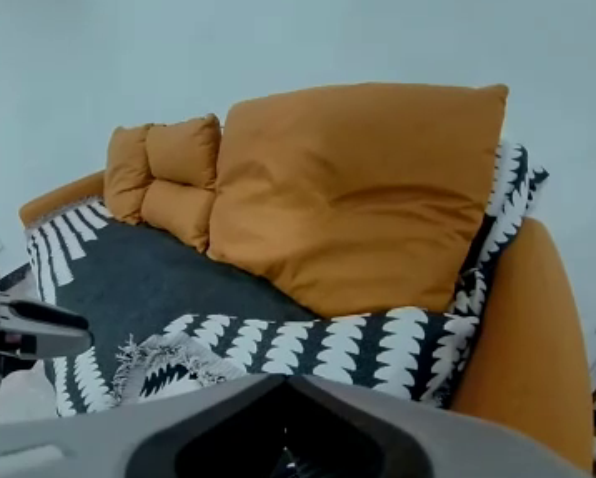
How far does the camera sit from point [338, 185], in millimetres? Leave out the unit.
344
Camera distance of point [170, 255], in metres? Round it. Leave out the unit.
0.59
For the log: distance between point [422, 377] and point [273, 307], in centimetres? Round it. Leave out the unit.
25
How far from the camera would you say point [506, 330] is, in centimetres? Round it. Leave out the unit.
19
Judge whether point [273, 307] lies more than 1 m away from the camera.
no
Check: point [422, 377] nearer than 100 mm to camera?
no
